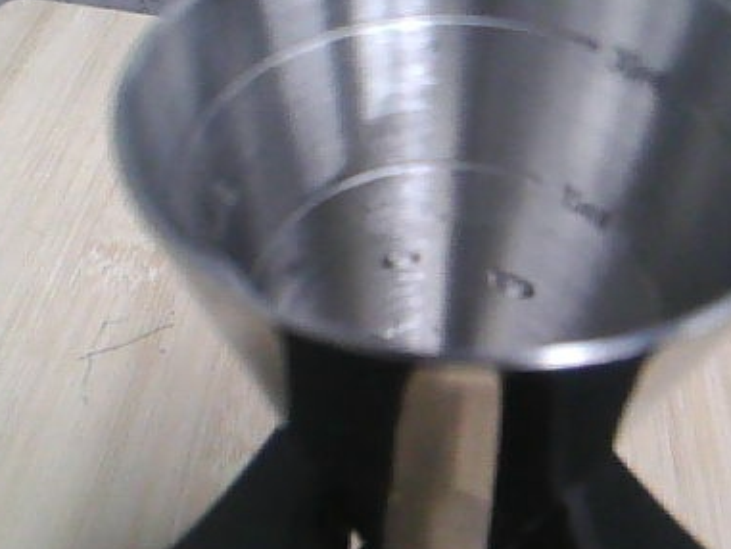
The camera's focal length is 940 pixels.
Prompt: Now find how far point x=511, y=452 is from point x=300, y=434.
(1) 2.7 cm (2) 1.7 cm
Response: 2

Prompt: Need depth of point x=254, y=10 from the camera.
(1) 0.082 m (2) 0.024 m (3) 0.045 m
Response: 1

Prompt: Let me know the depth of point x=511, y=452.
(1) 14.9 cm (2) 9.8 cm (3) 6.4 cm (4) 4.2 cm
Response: 3

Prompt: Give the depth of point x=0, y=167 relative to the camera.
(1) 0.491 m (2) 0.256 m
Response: 2

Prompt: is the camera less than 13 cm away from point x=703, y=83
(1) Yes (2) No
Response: 1

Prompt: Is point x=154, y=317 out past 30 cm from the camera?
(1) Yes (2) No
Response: 2

